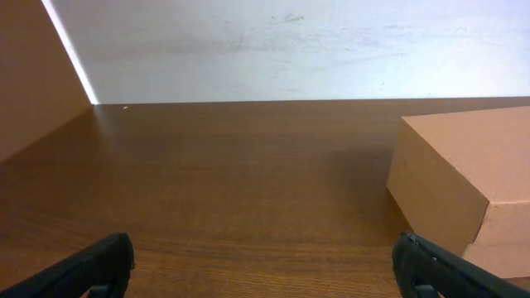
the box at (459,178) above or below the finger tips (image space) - Above
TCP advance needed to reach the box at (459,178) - 11 cm
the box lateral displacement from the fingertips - Right: 15 cm
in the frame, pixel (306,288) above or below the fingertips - Below
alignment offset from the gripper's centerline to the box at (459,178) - Right: 15 cm; down: 4 cm
